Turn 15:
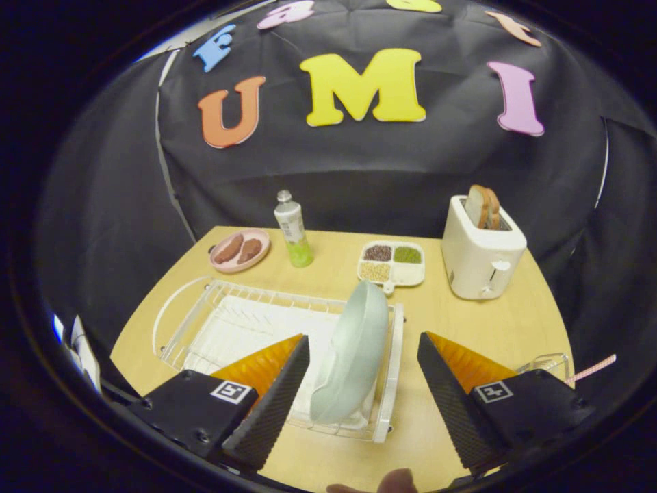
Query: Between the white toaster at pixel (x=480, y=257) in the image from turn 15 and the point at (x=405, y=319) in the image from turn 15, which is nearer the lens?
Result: the white toaster at pixel (x=480, y=257) in the image from turn 15
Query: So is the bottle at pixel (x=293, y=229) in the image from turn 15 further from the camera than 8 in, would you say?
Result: yes
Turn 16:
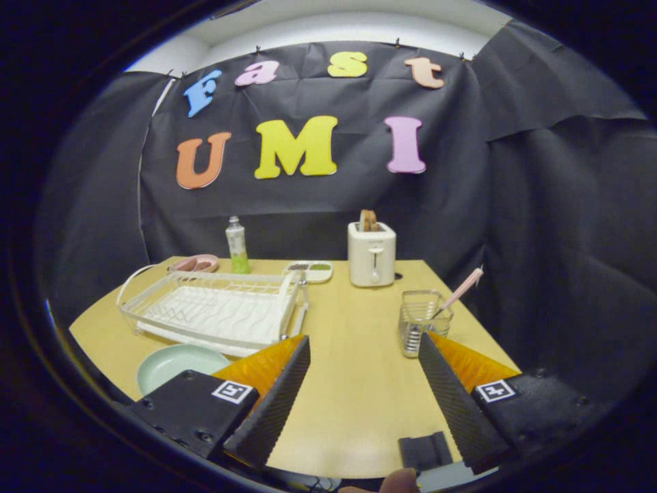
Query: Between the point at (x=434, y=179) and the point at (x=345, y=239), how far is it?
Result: The distance is about 18.8 in.
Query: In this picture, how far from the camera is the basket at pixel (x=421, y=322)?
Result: Its depth is about 11.2 in.
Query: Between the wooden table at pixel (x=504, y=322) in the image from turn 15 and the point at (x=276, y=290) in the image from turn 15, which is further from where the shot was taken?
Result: It's the point at (x=276, y=290) in the image from turn 15.
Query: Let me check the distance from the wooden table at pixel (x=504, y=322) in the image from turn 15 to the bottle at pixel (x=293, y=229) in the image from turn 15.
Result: Just about 21.2 in.
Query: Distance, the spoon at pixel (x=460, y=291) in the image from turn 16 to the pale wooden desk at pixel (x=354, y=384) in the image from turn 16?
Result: I'd say 8.6 in.
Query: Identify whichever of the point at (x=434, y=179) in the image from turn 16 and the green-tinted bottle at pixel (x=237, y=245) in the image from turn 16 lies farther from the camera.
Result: The point at (x=434, y=179) in the image from turn 16 is deeper.
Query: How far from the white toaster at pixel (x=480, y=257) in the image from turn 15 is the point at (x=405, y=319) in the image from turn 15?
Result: The distance is about 8.1 in.
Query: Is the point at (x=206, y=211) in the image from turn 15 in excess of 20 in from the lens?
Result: yes
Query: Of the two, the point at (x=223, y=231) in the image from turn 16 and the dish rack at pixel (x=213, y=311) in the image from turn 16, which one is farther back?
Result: The point at (x=223, y=231) in the image from turn 16, it's more distant.
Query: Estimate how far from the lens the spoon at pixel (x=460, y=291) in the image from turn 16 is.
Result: Close to 10.4 in.
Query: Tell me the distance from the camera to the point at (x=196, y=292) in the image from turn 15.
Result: The camera is 20.6 in from the point at (x=196, y=292) in the image from turn 15.
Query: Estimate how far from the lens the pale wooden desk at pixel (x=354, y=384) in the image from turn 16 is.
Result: Estimated at 10.0 in.
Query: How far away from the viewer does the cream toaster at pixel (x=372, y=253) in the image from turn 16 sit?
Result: Roughly 22.3 in.
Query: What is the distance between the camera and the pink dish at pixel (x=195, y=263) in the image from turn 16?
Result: Approximately 30.0 in.
